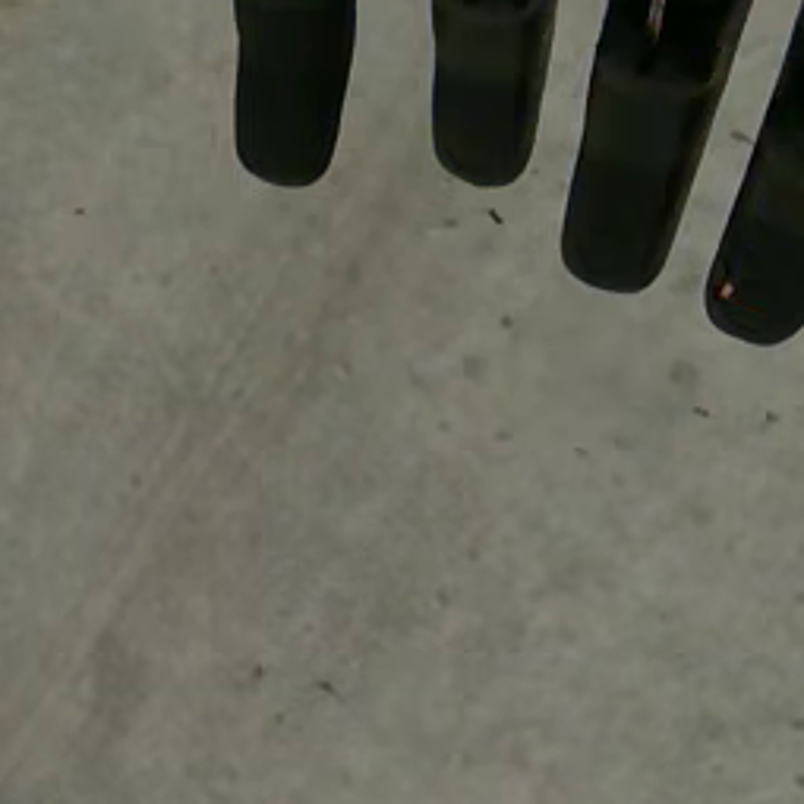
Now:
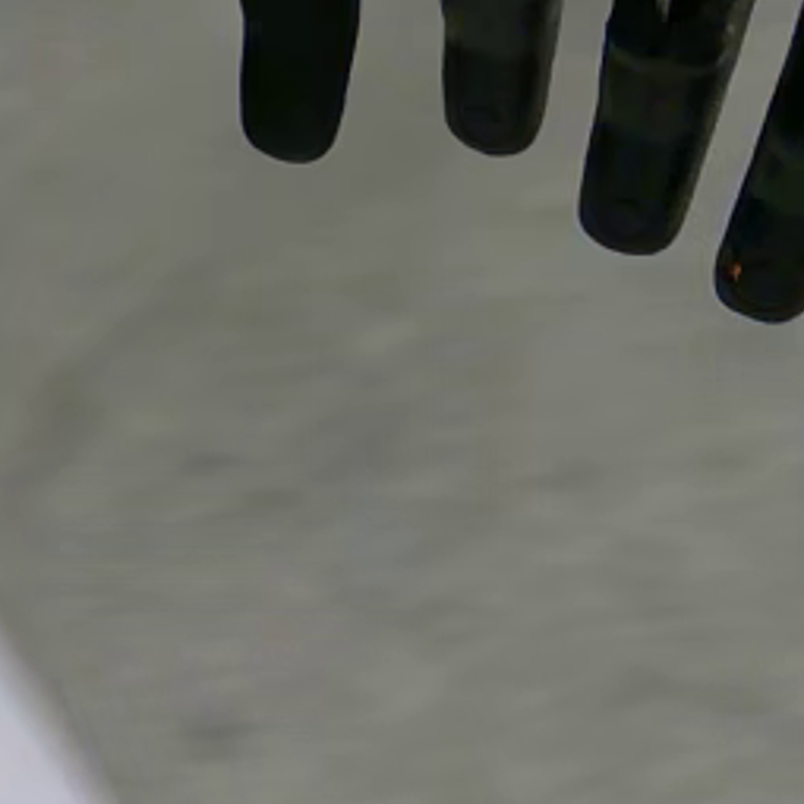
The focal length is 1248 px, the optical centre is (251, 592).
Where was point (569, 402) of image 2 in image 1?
[543, 513]
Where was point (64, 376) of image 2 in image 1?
[106, 647]
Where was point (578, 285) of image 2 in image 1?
[512, 414]
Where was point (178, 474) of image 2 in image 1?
[233, 695]
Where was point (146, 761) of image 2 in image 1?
out of view
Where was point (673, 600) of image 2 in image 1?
[700, 649]
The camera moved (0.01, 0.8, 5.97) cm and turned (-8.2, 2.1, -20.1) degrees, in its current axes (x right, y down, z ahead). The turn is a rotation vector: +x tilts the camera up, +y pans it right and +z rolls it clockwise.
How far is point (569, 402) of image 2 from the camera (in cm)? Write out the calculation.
In image 1: (543, 513)
Lens distortion: small
With the camera's turn undone = (543, 513) rotated by (8.2, -2.1, 20.1) degrees = (540, 435)
Parallax in y = 435 - 402 = 33 px
Pixels from centre = 435 - 592 = -157 px
Depth = (focal length * move down - pixels from centre * move ahead) / parallax = (1248 * 0.8 - (-157) * 5.97) / 33 = (998.4 - (-937.29)) / 33 = 1935.69 / 33 = 58.7 cm
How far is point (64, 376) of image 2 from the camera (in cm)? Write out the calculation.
In image 1: (106, 647)
Lens distortion: small
With the camera's turn undone = (106, 647) rotated by (8.2, -2.1, 20.1) degrees = (80, 409)
Parallax in y = 409 - 376 = 33 px
Pixels from centre = 409 - 592 = -183 px
Depth = (focal length * move down - pixels from centre * move ahead) / parallax = (1248 * 0.8 - (-183) * 5.97) / 33 = (998.4 - (-1092.51)) / 33 = 2090.91 / 33 = 63.4 cm
